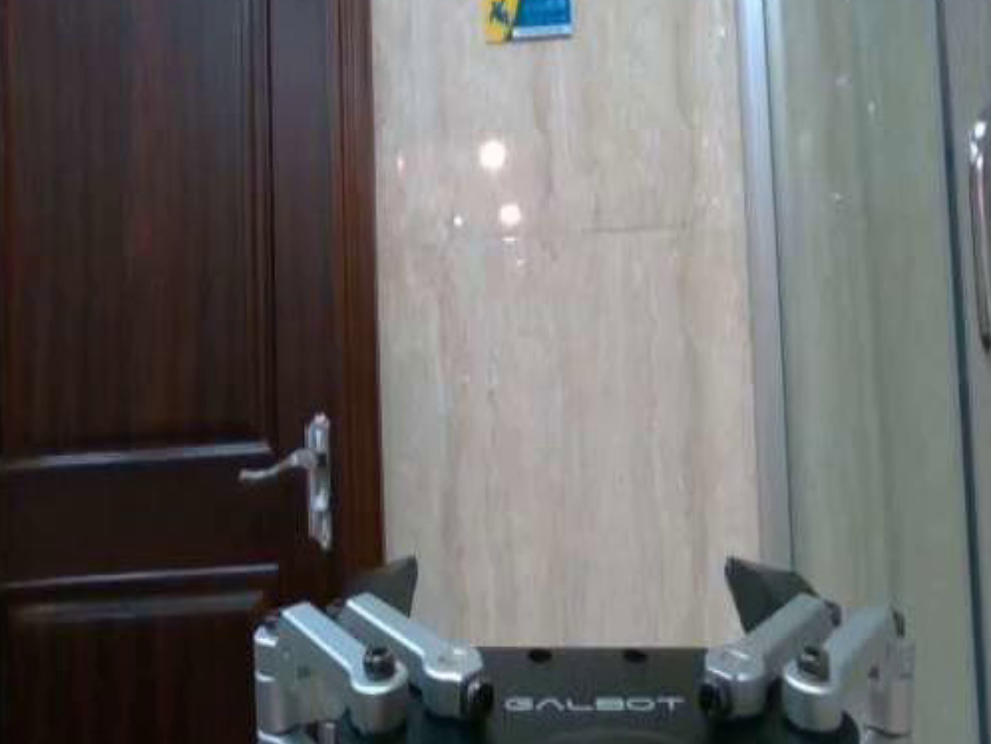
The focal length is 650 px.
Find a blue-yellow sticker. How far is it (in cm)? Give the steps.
Pixel: (522, 8)
Edges: (484, 13), (572, 8)
Apparent size = sqrt((572 - 484)^2 + (13 - 8)^2) = 88 px
Real size: about 12.1 cm
Depth = focal length * real size / apparent size = 650 * 12.1 / 88 = 89.4 cm
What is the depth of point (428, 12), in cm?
89.6
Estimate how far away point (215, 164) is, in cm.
98.5
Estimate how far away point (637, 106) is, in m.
0.889
